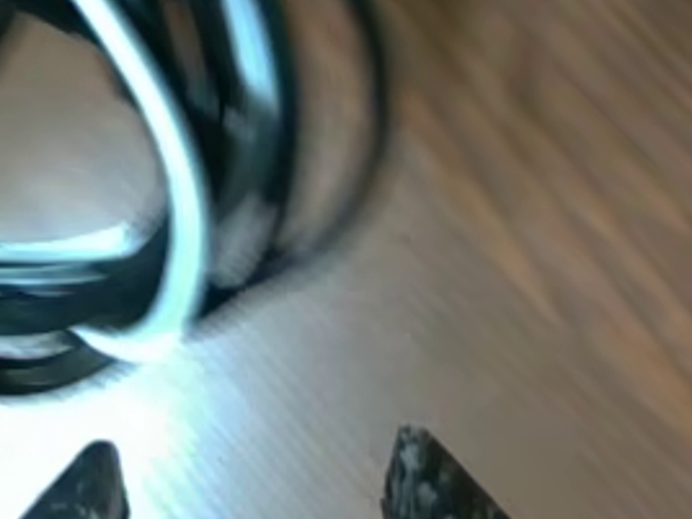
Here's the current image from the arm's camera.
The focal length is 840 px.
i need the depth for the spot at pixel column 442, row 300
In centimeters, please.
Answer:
The spot at pixel column 442, row 300 has a depth from the camera of 30.0 centimeters.
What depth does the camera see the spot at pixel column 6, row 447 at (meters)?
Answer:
The distance from the camera to the spot at pixel column 6, row 447 is 0.321 meters.
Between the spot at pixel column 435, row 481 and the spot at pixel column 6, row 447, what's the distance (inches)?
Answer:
Going straight from the spot at pixel column 435, row 481 to the spot at pixel column 6, row 447 covers 11.1 inches.
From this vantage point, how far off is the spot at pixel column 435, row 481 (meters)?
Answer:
In camera coordinates, the spot at pixel column 435, row 481 has a depth of 0.083 meters.
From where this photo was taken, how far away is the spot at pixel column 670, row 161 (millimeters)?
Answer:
The spot at pixel column 670, row 161 is at a depth of 290 millimeters.
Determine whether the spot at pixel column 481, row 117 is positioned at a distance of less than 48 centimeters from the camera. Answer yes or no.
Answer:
yes
